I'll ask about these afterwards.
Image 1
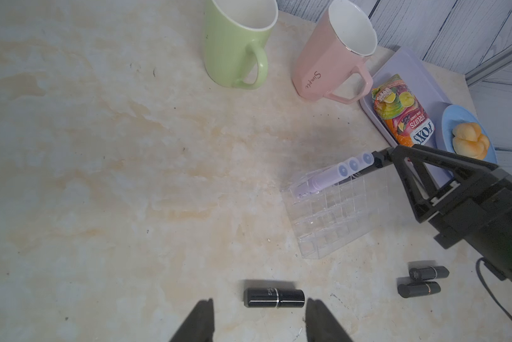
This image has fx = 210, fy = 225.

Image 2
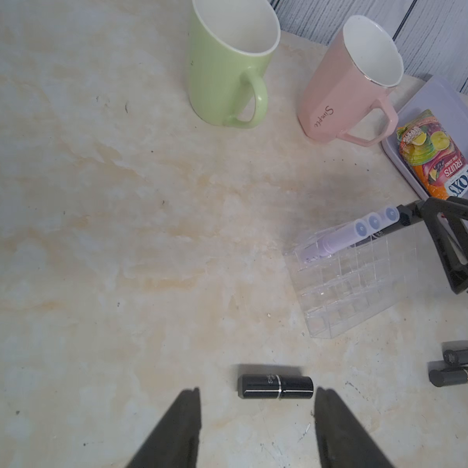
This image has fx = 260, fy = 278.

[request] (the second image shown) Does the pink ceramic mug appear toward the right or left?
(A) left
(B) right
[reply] (B)
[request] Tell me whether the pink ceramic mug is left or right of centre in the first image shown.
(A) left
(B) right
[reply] (B)
